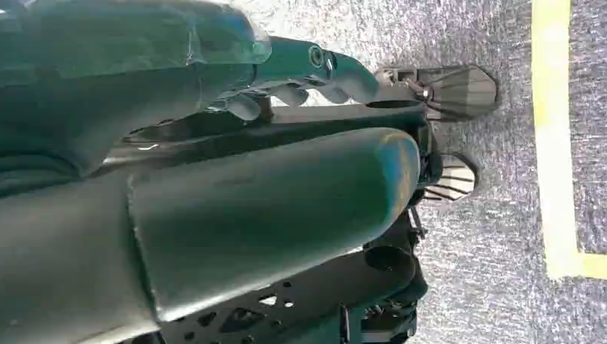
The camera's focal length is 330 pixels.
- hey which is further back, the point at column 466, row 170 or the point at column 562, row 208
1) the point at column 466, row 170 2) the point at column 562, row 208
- 1
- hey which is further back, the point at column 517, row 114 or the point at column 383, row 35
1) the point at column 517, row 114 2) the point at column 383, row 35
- 2
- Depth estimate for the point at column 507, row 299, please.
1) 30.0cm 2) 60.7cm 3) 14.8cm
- 2
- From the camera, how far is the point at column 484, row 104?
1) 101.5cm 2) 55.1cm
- 2
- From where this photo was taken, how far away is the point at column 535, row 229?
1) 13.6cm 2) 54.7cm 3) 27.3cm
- 2
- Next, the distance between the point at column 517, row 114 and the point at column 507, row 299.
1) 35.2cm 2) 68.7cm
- 1
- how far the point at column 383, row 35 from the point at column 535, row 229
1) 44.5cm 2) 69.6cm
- 1
